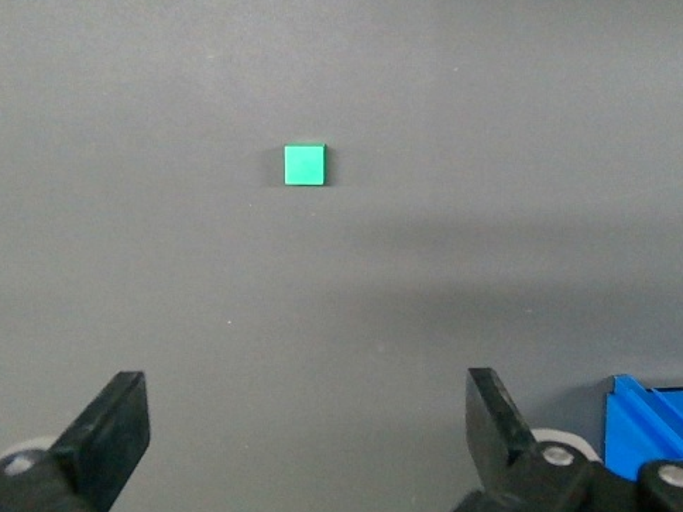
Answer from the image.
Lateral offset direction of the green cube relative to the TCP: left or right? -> The side of the gripper that the green cube is on is the left.
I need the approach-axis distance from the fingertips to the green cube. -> The along-axis distance from the fingertips to the green cube works out to 35.3 cm.
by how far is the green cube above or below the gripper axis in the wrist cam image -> To line the gripper up with the green cube in its own frame, it must move 6.9 cm up.
